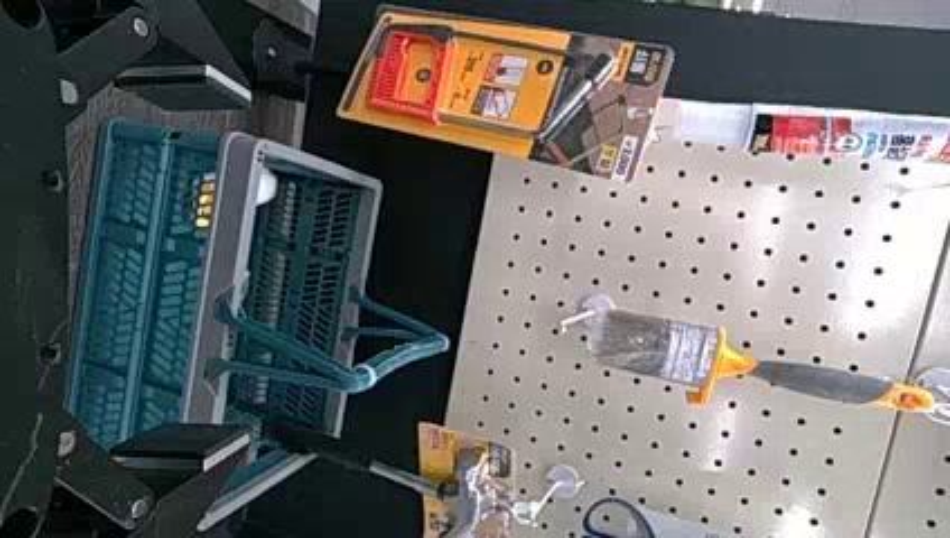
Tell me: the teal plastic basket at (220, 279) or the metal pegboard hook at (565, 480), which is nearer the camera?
teal plastic basket
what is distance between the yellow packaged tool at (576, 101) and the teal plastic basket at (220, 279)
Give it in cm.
30.5
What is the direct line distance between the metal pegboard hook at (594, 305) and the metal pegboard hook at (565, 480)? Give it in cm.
18.1
